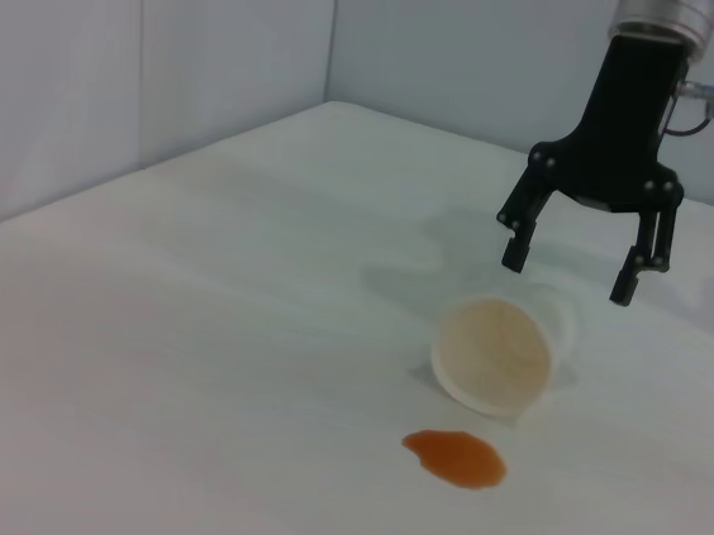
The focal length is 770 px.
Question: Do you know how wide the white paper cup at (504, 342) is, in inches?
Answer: 2.8 inches

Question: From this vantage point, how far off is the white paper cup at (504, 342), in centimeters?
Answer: 45.6 centimeters

